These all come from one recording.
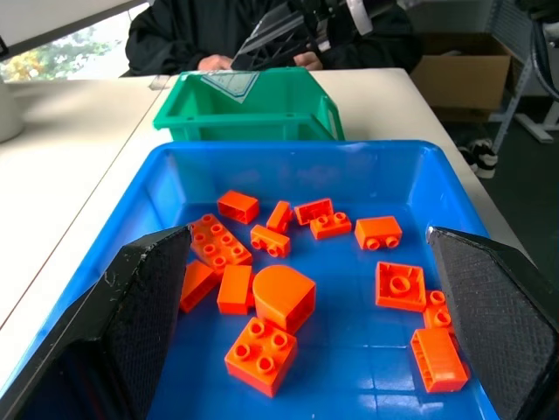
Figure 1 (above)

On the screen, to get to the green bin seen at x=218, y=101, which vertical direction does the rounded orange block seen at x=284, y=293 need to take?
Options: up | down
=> up
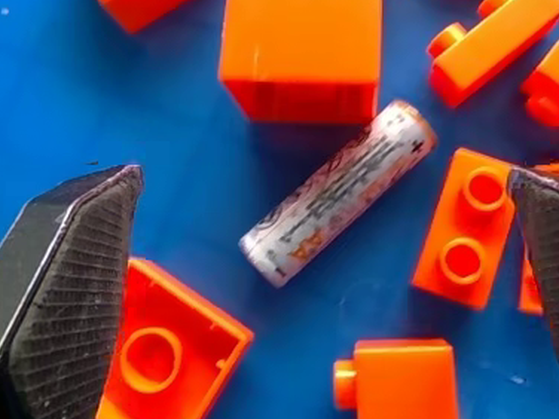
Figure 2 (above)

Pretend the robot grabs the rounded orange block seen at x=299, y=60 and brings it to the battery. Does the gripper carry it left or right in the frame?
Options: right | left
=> right
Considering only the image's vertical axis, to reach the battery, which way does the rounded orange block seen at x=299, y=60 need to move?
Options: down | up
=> down
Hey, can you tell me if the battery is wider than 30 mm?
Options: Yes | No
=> No
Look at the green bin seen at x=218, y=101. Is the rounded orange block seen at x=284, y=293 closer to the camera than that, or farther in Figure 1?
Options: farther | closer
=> closer
